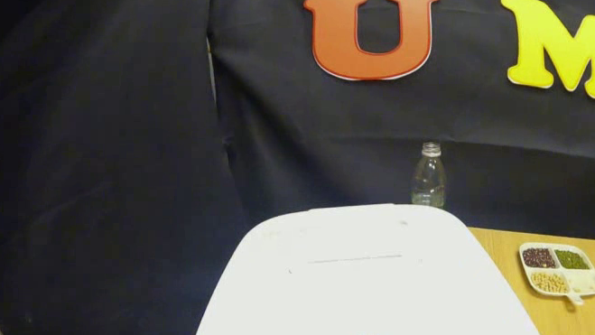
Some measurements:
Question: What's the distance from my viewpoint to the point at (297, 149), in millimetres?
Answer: Roughly 728 mm.

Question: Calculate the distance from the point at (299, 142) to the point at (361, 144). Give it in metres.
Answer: Roughly 0.156 m.

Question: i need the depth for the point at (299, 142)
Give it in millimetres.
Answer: 720 mm, roughly.

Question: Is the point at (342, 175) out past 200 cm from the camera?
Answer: no

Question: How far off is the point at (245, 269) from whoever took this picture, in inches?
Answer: Roughly 9.7 in.

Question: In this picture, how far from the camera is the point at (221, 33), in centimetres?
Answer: The depth is 69.6 cm.

